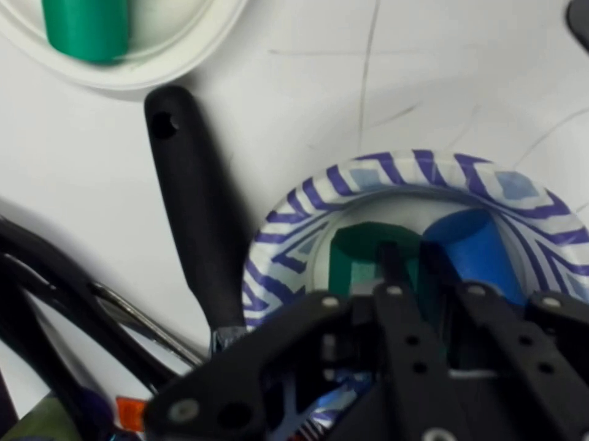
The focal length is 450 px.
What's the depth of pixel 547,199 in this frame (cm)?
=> About 13.4 cm from the camera.
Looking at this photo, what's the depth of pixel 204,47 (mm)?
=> About 185 mm.
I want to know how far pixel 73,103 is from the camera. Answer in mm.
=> 235 mm or so.
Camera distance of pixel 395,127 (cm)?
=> Close to 19.0 cm.
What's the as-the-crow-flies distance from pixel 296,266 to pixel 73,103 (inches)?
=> I get 5.7 in.
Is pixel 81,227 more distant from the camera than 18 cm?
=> Yes
